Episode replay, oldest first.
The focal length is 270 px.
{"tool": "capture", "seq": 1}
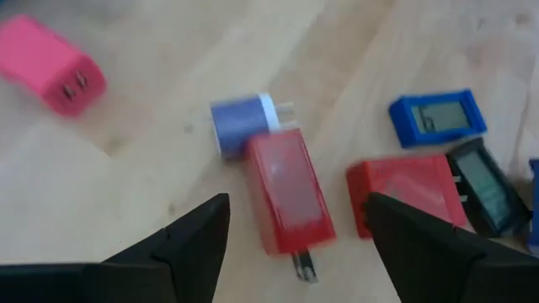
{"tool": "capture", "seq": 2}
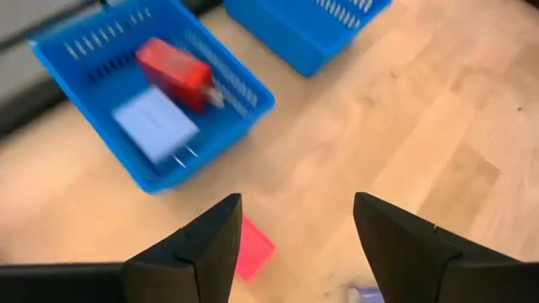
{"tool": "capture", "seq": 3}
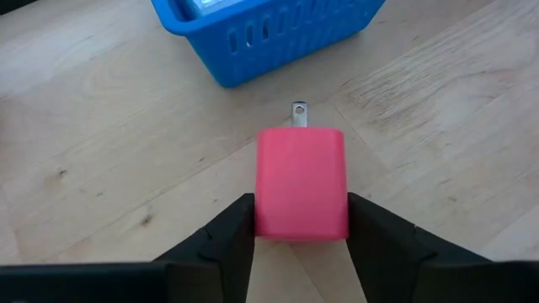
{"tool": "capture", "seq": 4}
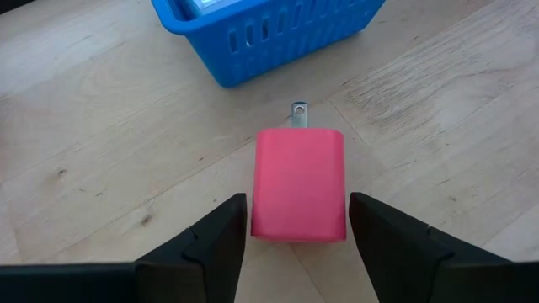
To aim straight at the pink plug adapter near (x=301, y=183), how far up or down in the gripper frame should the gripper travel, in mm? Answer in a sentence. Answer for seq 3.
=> The TCP, moving up or down in the tool frame to center on the pink plug adapter near (x=301, y=183), needs to go 15 millimetres up.
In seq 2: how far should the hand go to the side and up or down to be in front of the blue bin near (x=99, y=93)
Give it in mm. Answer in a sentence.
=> To face the blue bin near (x=99, y=93) head-on, the hand should translate 166 millimetres to the left and 24 millimetres up.
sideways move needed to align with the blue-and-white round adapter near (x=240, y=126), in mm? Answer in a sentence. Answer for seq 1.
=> The lateral move that lines the hand up with the blue-and-white round adapter near (x=240, y=126) is 27 millimetres to the left.
